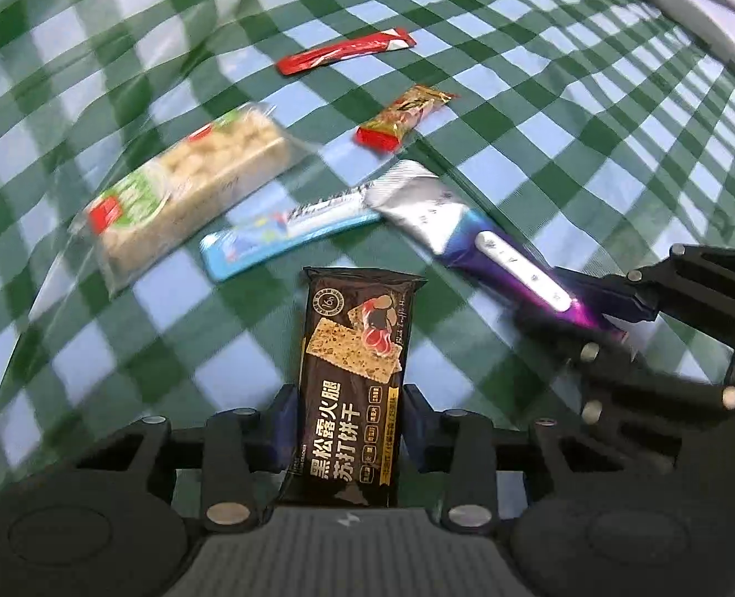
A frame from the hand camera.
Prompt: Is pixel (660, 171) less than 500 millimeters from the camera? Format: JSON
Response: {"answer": true}

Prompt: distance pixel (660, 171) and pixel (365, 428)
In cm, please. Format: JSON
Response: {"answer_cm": 24.1}

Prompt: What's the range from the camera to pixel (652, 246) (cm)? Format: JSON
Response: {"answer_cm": 19.1}

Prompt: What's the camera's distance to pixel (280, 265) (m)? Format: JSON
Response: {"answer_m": 0.180}

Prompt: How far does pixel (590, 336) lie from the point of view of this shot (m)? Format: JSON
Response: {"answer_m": 0.147}

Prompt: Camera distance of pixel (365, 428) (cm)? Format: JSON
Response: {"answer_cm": 13.8}

